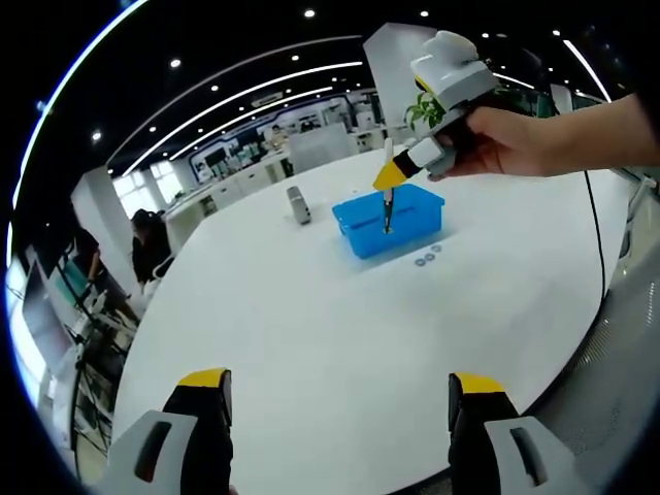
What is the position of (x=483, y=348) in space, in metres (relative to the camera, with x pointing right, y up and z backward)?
(0.139, -0.081, -0.171)

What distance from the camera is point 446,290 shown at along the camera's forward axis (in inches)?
9.52

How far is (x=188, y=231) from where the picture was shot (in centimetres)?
260.8

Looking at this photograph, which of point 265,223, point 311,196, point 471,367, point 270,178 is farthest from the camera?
point 270,178

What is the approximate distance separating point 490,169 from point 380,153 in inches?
35.31

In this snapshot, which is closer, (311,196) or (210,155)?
(311,196)

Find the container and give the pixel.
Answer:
(396, 219)

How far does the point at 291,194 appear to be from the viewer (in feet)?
1.614

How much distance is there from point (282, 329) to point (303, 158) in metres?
1.536

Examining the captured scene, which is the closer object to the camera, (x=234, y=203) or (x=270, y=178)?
(x=234, y=203)

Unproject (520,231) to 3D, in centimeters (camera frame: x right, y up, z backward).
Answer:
(30.4, 5.8, -27.6)

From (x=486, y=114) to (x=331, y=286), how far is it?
0.280 m

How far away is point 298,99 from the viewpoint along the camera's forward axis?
4.001 meters

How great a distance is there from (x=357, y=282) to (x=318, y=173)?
2.475ft

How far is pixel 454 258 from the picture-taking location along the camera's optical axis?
27.9 cm

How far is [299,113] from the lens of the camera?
4161 mm

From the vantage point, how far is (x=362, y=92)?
403.9cm

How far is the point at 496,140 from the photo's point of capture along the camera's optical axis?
14.8 centimetres
